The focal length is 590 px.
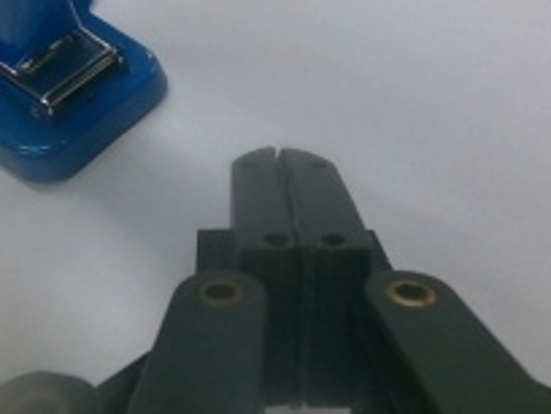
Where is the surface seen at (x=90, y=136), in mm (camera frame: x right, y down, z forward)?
(-47, -18, 145)

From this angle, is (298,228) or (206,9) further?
(206,9)

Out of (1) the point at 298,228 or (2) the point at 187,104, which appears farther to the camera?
(2) the point at 187,104

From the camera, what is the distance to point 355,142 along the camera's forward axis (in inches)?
6.13

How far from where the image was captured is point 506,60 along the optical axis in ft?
0.569

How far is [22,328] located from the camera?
0.124 meters

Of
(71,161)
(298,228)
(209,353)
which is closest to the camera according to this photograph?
(209,353)

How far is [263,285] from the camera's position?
78 millimetres

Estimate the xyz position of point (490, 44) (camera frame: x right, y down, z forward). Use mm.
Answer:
(64, -49, 178)

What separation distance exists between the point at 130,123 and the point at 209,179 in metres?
0.028

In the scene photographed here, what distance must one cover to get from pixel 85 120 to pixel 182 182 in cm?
2.9

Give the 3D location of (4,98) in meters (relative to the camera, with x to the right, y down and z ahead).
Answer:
(-0.071, -0.028, 0.146)

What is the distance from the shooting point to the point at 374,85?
0.549 ft

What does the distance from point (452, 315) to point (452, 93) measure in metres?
0.112

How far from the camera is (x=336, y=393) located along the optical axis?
0.079 meters

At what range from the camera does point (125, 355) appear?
0.399 feet

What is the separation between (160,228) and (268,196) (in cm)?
5.6

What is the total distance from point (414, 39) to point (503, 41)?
26 mm

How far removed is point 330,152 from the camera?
154mm

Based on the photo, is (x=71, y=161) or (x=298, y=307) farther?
(x=71, y=161)

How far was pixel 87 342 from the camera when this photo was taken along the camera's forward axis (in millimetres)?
123

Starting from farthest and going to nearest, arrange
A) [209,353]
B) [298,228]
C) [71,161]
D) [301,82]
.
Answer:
[301,82] → [71,161] → [298,228] → [209,353]

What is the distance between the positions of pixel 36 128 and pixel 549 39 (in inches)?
5.90
